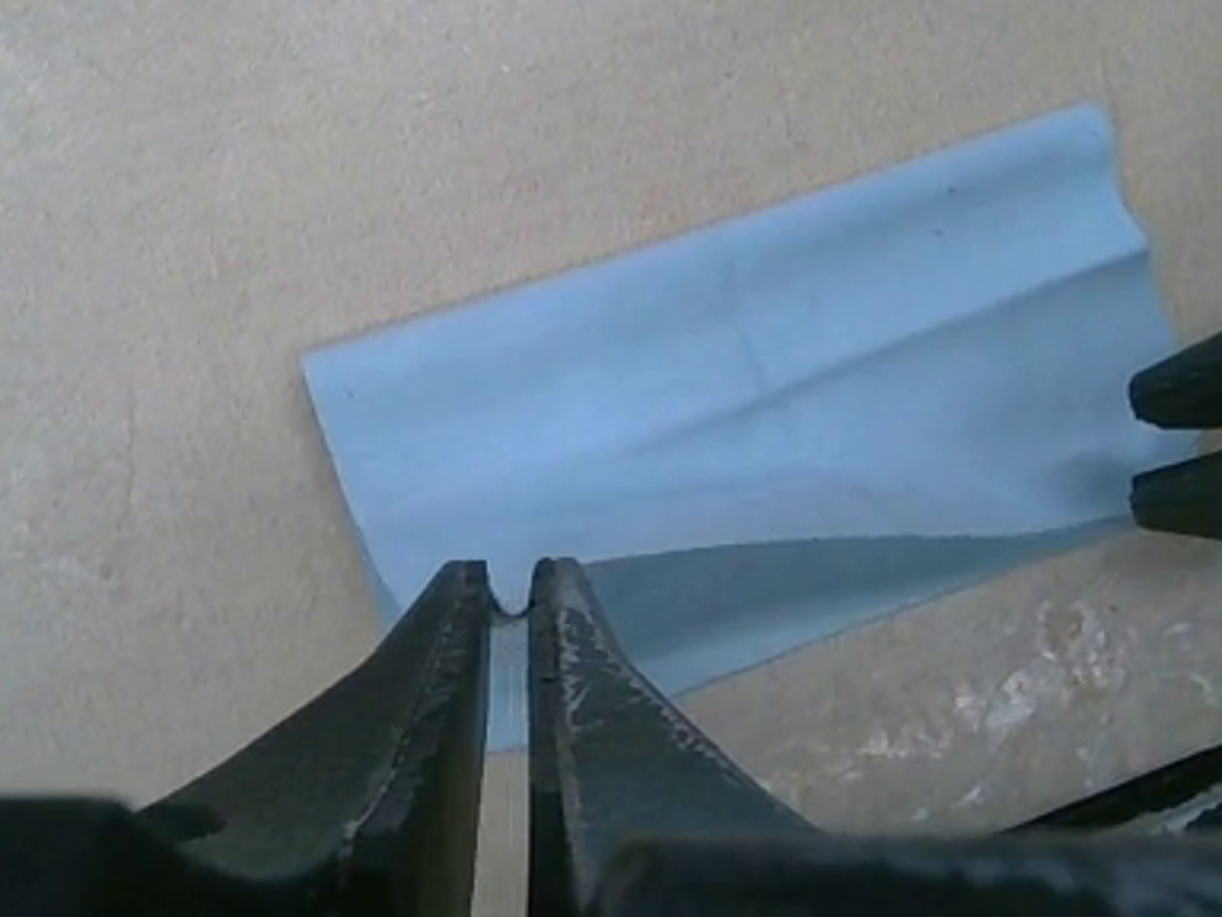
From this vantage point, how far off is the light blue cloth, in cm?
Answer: approximately 19.8 cm
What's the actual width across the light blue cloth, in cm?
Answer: approximately 6.7 cm
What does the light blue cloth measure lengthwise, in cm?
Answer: approximately 13.6 cm
